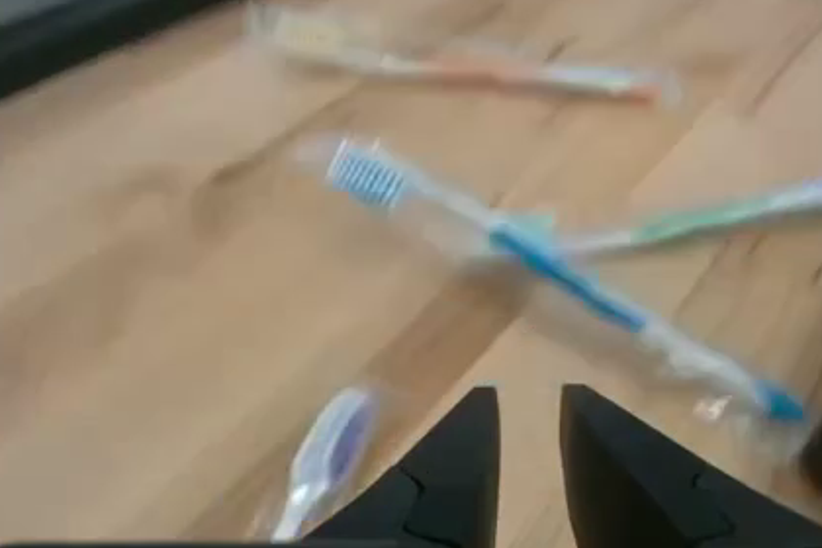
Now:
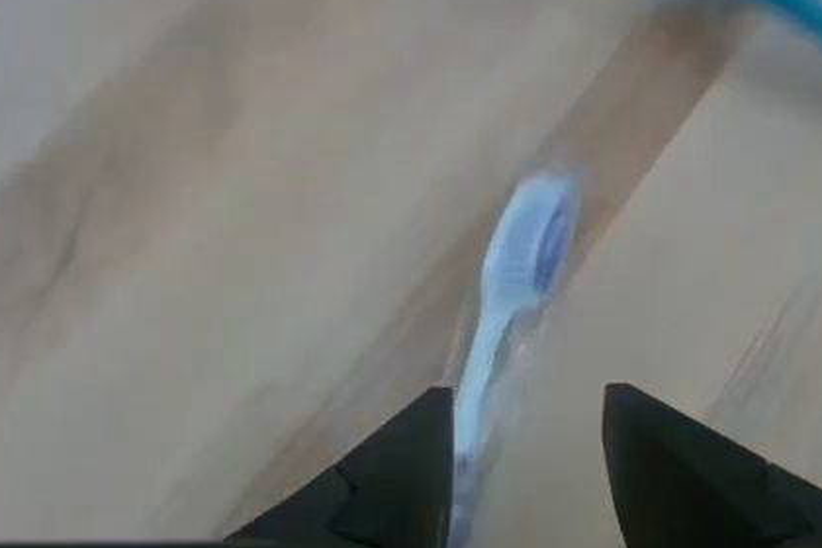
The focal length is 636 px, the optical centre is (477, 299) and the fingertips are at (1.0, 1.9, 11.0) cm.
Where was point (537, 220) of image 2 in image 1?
[338, 426]
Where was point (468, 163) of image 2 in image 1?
[295, 381]
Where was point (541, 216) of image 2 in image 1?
[340, 420]
